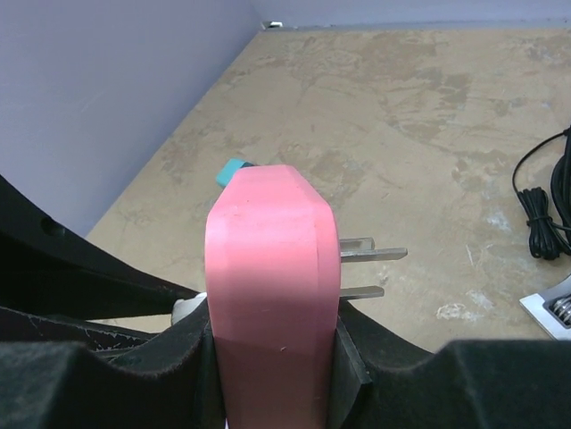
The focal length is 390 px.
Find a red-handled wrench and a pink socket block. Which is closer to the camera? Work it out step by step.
Red-handled wrench: pixel (569, 308), depth ≈ 25.5 cm
Pink socket block: pixel (272, 241), depth ≈ 8.7 cm
Comparison: 8.7 < 25.5
Closer to the camera: pink socket block
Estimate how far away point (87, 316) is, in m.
0.176
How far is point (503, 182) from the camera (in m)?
0.339
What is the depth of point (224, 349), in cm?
9.3
